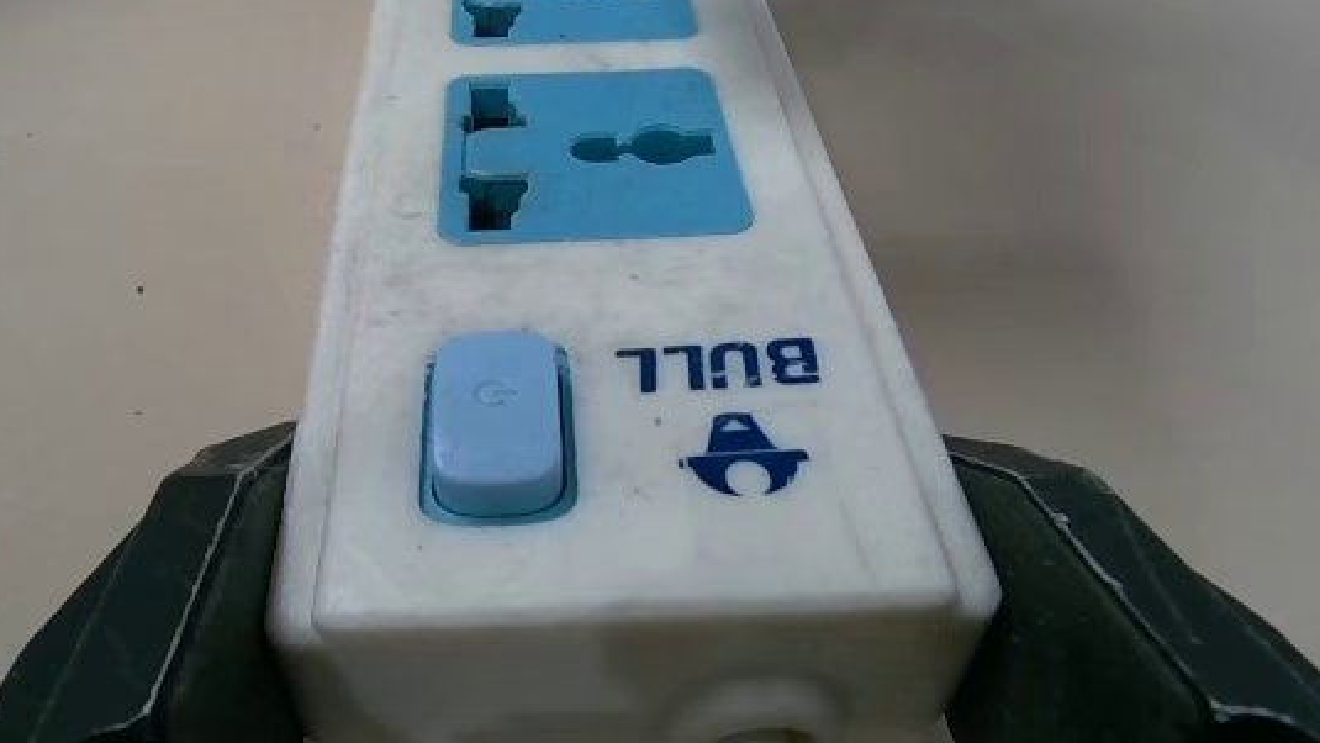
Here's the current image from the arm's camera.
Input: Return the name of the smaller real object: the small blue switch near x=494, y=406 or the power strip near x=625, y=517.
1) the power strip
2) the small blue switch
Output: 2) the small blue switch
Input: How should the small blue switch near x=494, y=406 be displaced, using the camera's left/right, up/down and forward/back directions, so that it sits where the power strip near x=625, y=517 is? A rough figure will do.
Output: right by 1 cm, then down by 1 cm, then back by 0 cm
